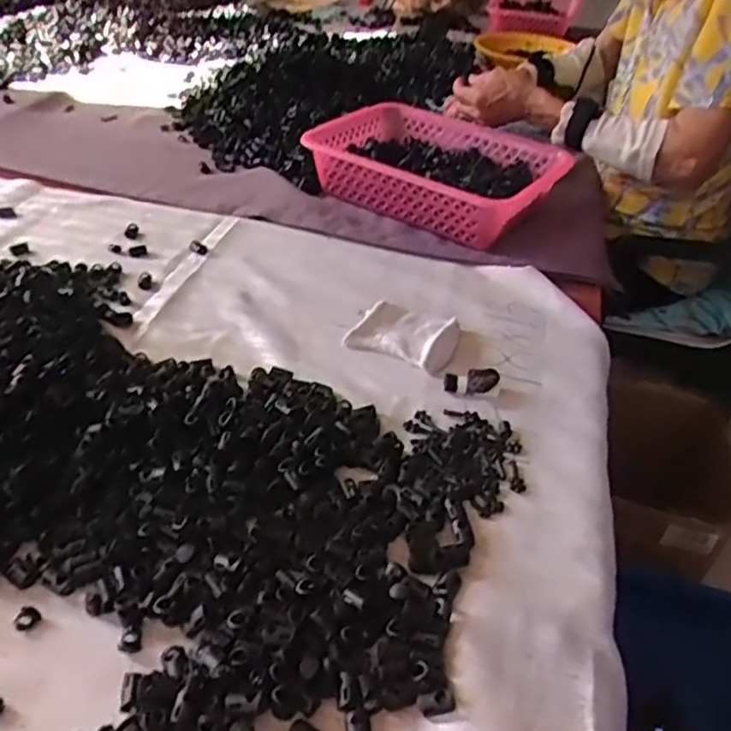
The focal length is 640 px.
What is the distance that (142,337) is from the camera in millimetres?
588

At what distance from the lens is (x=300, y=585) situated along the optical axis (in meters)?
0.400

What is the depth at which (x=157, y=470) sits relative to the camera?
1.477 feet

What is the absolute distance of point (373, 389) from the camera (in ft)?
1.810

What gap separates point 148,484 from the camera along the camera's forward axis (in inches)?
17.63

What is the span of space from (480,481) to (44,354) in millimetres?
344

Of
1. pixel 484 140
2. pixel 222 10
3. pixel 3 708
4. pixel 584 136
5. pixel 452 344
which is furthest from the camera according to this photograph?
pixel 222 10

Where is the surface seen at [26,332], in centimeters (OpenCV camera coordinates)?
(-27.0, -2.6, 51.2)

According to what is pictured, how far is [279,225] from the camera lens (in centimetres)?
75.5

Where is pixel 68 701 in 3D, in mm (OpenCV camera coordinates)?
(-163, 185, 353)

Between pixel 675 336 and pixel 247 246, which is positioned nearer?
pixel 247 246

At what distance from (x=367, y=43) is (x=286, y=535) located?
1.010 meters

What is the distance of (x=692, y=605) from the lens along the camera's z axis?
0.645 metres

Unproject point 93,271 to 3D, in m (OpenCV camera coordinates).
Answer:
(-0.274, -0.095, 0.648)

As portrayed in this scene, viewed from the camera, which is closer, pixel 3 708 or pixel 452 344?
pixel 3 708

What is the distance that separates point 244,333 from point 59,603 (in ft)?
0.928

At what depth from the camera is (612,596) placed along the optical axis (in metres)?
0.411

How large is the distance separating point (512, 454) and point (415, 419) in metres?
0.082

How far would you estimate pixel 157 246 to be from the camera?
71.0cm

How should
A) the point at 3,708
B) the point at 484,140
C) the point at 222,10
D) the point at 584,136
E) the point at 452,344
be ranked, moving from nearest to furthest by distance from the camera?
the point at 3,708 → the point at 452,344 → the point at 584,136 → the point at 484,140 → the point at 222,10

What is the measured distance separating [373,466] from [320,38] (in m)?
0.962

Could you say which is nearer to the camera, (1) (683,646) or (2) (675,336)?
(1) (683,646)

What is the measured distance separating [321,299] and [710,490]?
449 mm
